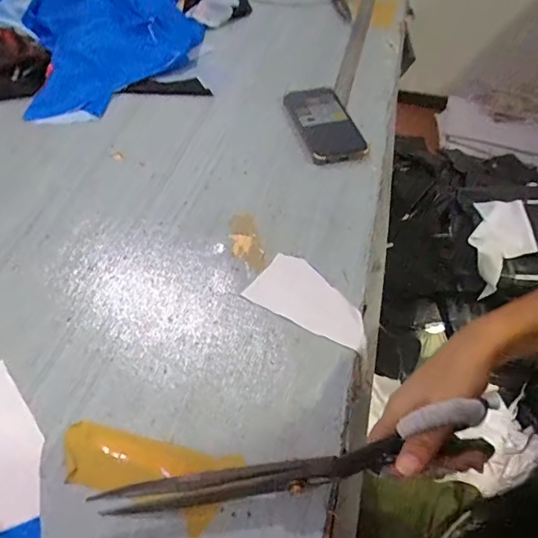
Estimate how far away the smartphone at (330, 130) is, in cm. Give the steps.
Opposite edges: (307, 89), (344, 161)
Physical size parallel to the image plane ≈ 12.0 cm
Apparent size = √((344 - 307)² + (161 - 89)²) = 81 px
Focal length ≈ 470 px
Distance from the camera = focal length · physical size / apparent size = 470 · 12.0 / 81 = 69.6 cm
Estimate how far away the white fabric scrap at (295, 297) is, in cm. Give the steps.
Opposite edges: (247, 286), (365, 346)
Physical size parallel to the image plane ≈ 13.9 cm
Apparent size = √((365 - 247)² + (346 - 286)²) = 132 px
Distance from the camera = focal length · physical size / apparent size = 470 · 13.9 / 132 = 49.5 cm
